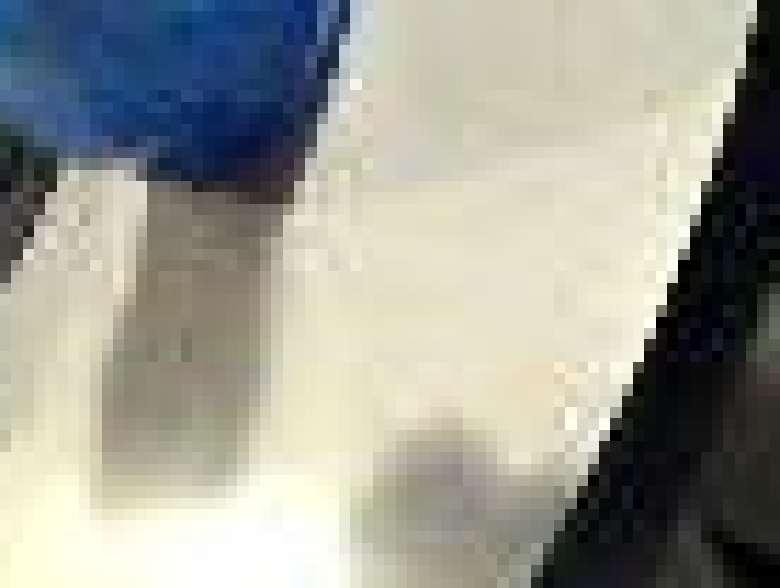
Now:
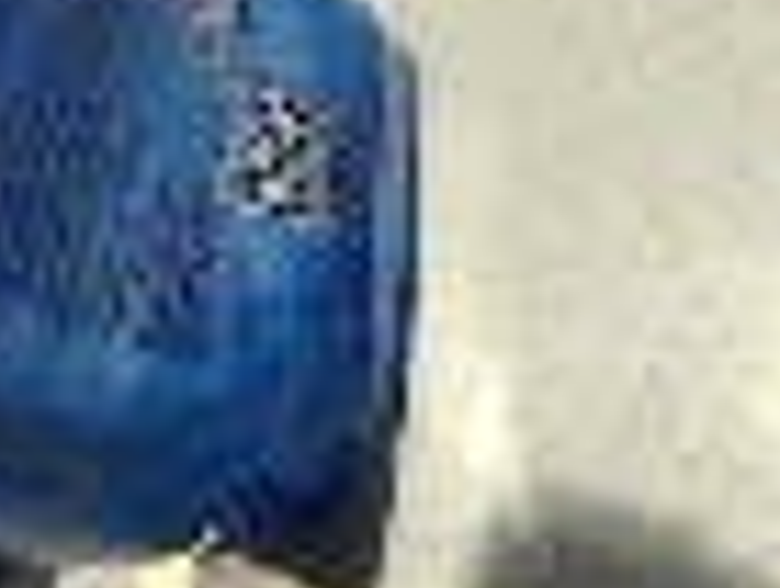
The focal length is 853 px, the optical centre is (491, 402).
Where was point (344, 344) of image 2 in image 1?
[295, 25]
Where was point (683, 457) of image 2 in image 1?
[527, 111]
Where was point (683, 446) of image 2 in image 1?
[528, 104]
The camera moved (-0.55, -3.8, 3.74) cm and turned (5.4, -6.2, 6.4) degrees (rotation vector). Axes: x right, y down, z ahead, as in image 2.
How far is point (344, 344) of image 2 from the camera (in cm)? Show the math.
Match in image 1: (295, 25)
Lens distortion: too large to triangulate
Depth ~ 11.7 cm
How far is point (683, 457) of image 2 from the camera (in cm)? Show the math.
Match in image 1: (527, 111)
Lens distortion: too large to triangulate
Depth ~ 8.7 cm
